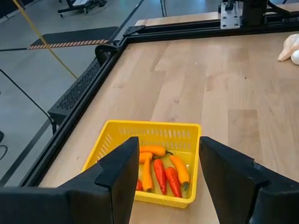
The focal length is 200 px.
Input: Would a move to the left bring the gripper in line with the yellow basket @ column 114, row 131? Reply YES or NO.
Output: YES
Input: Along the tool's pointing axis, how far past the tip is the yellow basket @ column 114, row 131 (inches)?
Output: 8 in
